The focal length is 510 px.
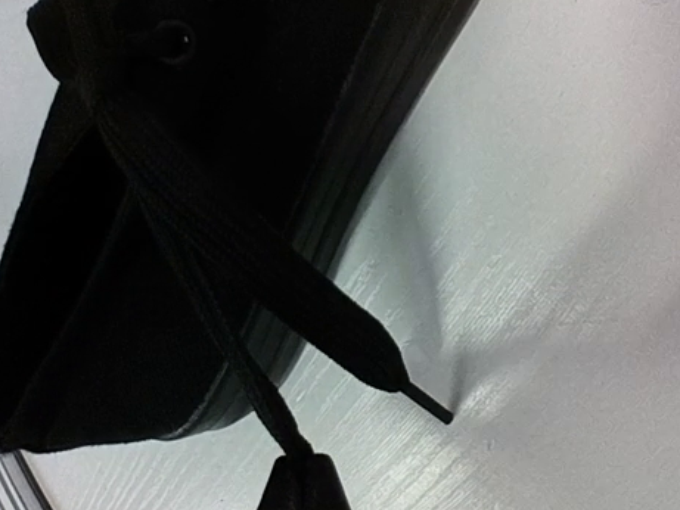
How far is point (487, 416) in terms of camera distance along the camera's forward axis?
111 mm

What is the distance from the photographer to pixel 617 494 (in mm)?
95

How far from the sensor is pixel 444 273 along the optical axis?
11.5cm

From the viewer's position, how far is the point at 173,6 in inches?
3.47

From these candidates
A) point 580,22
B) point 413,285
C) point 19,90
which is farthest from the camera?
point 19,90

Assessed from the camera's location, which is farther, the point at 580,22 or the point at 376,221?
the point at 376,221

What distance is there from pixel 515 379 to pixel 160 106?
0.309 ft

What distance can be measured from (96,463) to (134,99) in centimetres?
18.5

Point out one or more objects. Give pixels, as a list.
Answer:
- thin lace [232,350]

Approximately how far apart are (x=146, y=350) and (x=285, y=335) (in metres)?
0.035

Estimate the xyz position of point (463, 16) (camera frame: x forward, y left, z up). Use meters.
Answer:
(0.107, -0.029, 0.054)

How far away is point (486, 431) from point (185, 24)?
0.359 ft

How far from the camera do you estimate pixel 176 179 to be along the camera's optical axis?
0.262ft

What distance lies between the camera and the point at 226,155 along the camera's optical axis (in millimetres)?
100

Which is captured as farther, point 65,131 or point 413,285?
point 413,285

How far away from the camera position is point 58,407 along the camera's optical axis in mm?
102

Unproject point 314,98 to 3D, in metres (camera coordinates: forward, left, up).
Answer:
(0.094, 0.005, 0.030)

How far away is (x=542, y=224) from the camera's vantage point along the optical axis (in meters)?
0.103
